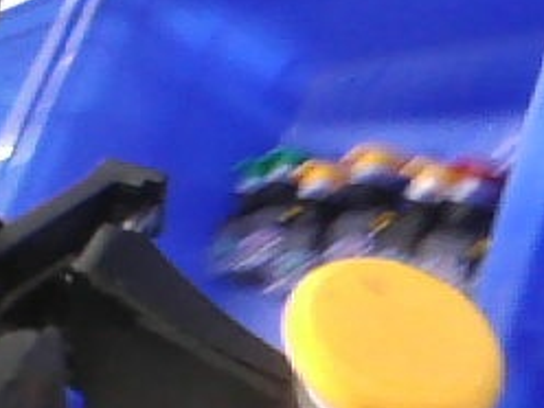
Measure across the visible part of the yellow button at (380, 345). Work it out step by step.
True span ~ 3.5 cm
Opposite edges: (287, 303), (497, 399)
Span in the image = sqrt((497 - 287)**2 + (399 - 303)**2) = 231 px
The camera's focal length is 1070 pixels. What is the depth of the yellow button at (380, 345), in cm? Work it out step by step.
Distance = focal length * true span / span in the image = 1070 * 3.5 / 231 = 16.2 cm
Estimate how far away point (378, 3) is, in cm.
56.9
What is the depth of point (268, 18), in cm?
65.2
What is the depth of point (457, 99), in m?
0.566
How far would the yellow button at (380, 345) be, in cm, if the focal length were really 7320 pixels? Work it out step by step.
Distance = focal length * true span / span in the image = 7320 * 3.5 / 231 = 110.9 cm
